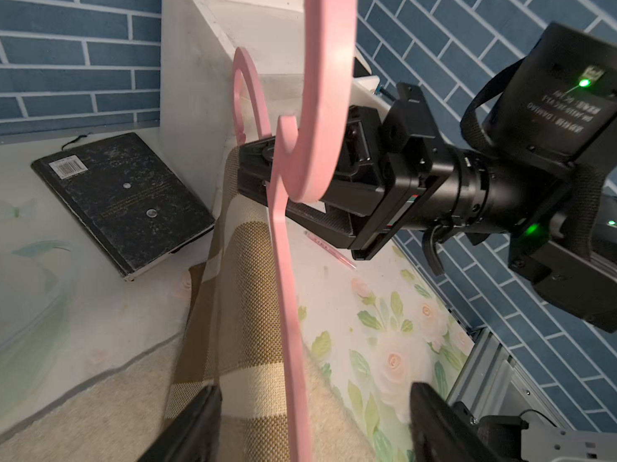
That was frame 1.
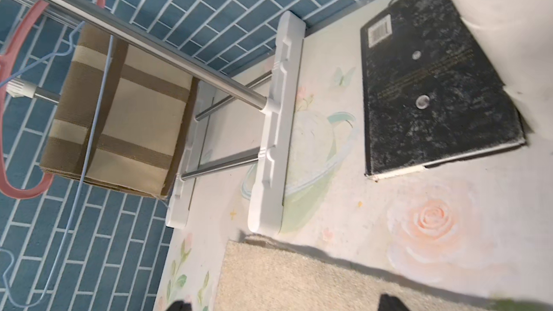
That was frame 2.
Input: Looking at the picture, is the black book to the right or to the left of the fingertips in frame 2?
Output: Right.
